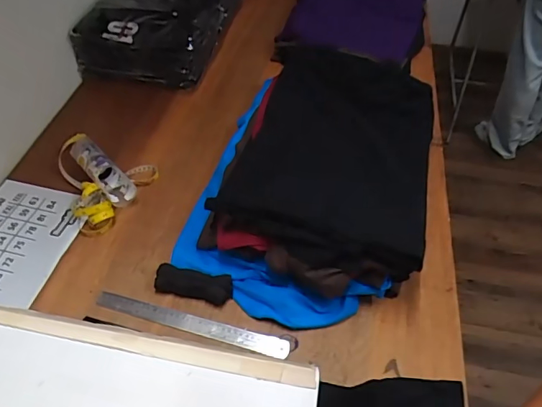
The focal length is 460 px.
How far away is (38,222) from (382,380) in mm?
673

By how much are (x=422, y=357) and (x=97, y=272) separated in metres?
0.556

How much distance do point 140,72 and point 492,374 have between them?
1.420 metres

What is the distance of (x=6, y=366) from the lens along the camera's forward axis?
51.8cm

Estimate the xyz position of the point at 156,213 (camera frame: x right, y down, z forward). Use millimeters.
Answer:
(-225, 20, 901)

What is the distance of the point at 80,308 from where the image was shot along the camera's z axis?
752 mm

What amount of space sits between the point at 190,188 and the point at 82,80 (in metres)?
0.477

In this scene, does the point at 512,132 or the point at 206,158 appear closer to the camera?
the point at 206,158

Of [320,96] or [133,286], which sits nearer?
[133,286]

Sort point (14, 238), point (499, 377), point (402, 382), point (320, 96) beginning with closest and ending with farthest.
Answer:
point (402, 382) → point (14, 238) → point (320, 96) → point (499, 377)

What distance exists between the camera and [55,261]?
0.833 m

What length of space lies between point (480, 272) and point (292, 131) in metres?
1.166

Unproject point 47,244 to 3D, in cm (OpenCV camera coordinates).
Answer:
(-41.1, 7.5, 84.7)

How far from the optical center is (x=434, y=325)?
0.767m

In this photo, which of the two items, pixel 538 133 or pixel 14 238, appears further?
pixel 538 133

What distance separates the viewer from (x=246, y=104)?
1.115m

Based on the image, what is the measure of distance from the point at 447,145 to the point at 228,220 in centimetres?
178.9

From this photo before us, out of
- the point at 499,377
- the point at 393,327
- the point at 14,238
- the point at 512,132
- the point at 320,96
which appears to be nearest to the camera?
the point at 393,327

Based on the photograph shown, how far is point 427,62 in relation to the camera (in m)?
1.287

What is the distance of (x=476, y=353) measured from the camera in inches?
61.03

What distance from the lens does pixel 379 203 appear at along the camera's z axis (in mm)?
1053

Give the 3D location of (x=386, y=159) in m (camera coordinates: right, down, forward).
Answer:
(0.261, -0.099, 1.043)

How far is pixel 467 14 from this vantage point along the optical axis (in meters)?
2.363
